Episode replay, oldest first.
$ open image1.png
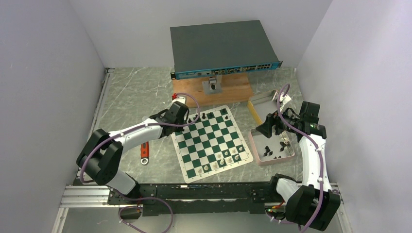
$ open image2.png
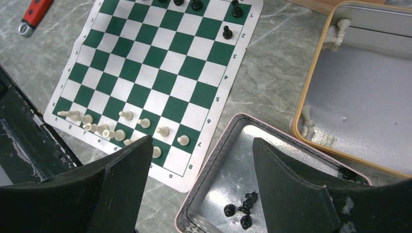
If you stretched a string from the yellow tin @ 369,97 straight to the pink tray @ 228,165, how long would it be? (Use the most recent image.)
21.1 centimetres.

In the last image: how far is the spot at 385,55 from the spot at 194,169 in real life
31.1 centimetres.

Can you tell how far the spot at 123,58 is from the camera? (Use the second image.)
38.7 centimetres.

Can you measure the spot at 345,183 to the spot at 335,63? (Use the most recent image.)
28.1 centimetres.

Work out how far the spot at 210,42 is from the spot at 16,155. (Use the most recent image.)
42.9 centimetres.

